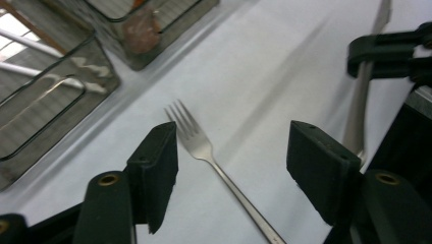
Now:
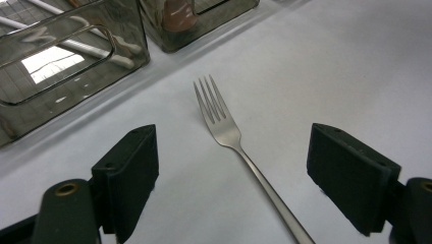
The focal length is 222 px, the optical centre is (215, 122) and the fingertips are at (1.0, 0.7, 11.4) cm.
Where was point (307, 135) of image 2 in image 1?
[268, 139]
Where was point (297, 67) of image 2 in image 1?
[259, 70]
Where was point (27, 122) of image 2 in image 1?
[22, 164]
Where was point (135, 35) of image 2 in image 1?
[100, 59]
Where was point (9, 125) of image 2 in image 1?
[8, 172]
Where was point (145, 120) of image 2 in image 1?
[127, 145]
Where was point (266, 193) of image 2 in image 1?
[235, 195]
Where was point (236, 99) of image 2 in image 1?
[206, 111]
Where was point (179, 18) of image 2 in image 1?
[143, 41]
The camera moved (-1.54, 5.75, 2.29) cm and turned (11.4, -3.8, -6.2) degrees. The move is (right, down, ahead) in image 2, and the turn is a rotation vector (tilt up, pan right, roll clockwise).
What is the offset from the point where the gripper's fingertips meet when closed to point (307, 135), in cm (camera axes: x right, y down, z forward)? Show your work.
Match in image 1: (268, 139)
Lens distortion: small
Corrected for the turn = (268, 139) rotated by (-11.4, 3.8, 6.2) degrees = (282, 192)
Parallax in y = 192 - 135 = 57 px
Pixels from centre = 192 - 122 = 70 px
Depth = (focal length * move down - pixels from centre * move ahead) / parallax = (222 * 5.75 - 70 * 2.29) / 57 = (1276.5 - 160.3) / 57 = 1116.2 / 57 = 19.6 cm
Right of the camera = (x - centre x) * depth / focal length = (307 - 215) * 19.6 / 222 = 8.1 cm
Down from the camera = (y - centre y) * depth / focal length = (135 - 122) * 19.6 / 222 = 1.1 cm
Offset = (right, down, depth) - fingertips = (8.1, 1.1, 19.6) - (1.0, 0.7, 11.4) = (7.1, 0.4, 8.2) cm
Between the fingers? no
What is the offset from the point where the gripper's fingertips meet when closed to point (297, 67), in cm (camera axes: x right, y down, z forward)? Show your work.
Match in image 1: (259, 70)
Lens distortion: small
Corrected for the turn = (259, 70) rotated by (-11.4, 3.8, 6.2) degrees = (276, 120)
Parallax in y = 120 - 67 = 53 px
Pixels from centre = 120 - 122 = -2 px
Depth = (focal length * move down - pixels from centre * move ahead) / parallax = (222 * 5.75 - (-2) * 2.29) / 53 = (1276.5 - (-4.58)) / 53 = 1281.08 / 53 = 24.2 cm
Right of the camera = (x - centre x) * depth / focal length = (297 - 215) * 24.2 / 222 = 8.9 cm
Down from the camera = (y - centre y) * depth / focal length = (67 - 122) * 24.2 / 222 = -6.0 cm
Offset = (right, down, depth) - fingertips = (8.9, -6.0, 24.2) - (1.0, 0.7, 11.4) = (7.9, -6.7, 12.8) cm
Between the fingers? no
